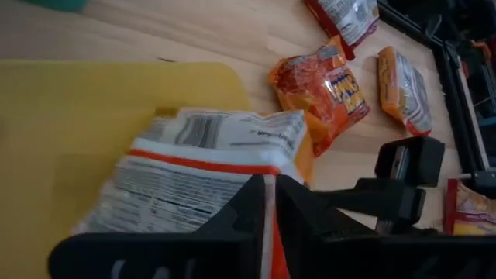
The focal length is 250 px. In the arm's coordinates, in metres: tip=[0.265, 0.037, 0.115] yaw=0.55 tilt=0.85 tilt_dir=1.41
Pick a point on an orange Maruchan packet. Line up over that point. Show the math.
Orange Maruchan packet: at (312, 80)
Spot straight below the gripper: (171, 196)
Gap right in the image: about 0.128 m
Gap up in the image: about 0.125 m
Image right, in the arm's axes = (cos(yaw), sin(yaw)) = (cos(0.55), sin(0.55)) = (0.853, 0.523)
Image up, in the arm's axes = (-sin(yaw), cos(yaw)) = (-0.523, 0.853)
Move = gap right * image right + gap up * image up = 0.128 * (0.853, 0.523) + 0.125 * (-0.523, 0.853) = (0.044, 0.174) m
Goal = tip + move = (0.265, 0.037) + (0.044, 0.174) = (0.309, 0.211) m
Length of the move = sqrt(0.044^2 + 0.174^2) = 0.179 m
Lined up to begin with (within 0.02 m)? 0.179 >= 0.02, so no
